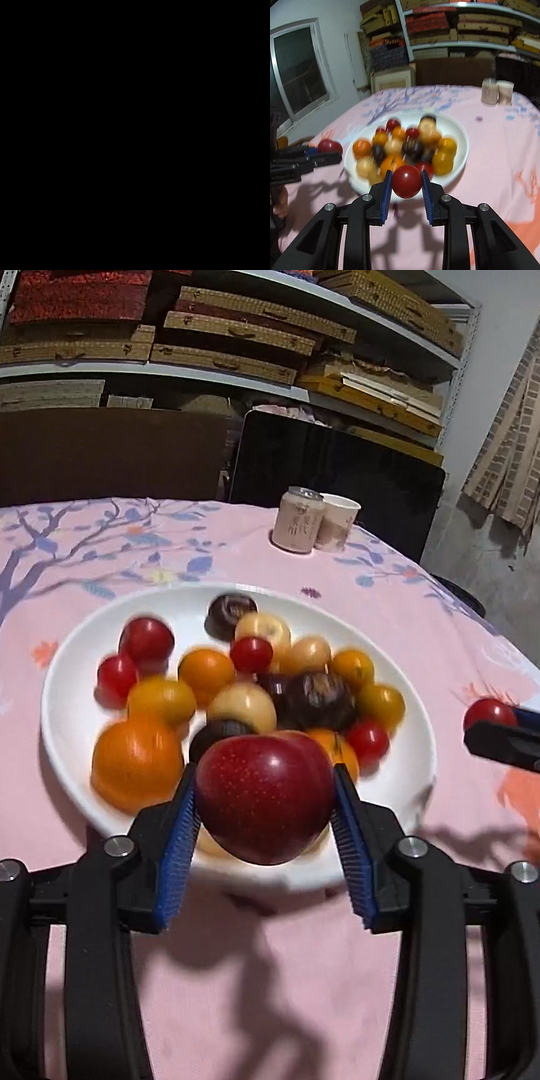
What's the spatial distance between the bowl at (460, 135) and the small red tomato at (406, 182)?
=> Approximately 7.2 in
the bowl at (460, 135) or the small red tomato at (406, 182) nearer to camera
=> The small red tomato
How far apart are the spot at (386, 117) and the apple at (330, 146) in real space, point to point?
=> Approximately 8.5 in
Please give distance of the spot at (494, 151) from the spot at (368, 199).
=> Approximately 10.1 in
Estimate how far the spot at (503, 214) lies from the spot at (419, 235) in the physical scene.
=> Approximately 4.8 in
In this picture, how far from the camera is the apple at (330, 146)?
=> Approximately 6.2 in
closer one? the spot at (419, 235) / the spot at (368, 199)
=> The spot at (368, 199)
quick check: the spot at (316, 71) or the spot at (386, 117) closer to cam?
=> The spot at (386, 117)
